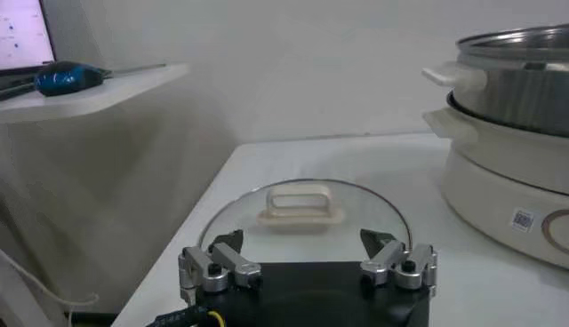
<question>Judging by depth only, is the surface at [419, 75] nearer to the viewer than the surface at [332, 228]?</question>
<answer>no</answer>
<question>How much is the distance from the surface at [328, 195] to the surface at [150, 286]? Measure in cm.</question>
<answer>23.8 cm</answer>
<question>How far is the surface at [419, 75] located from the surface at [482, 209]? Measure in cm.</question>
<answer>39.3 cm</answer>
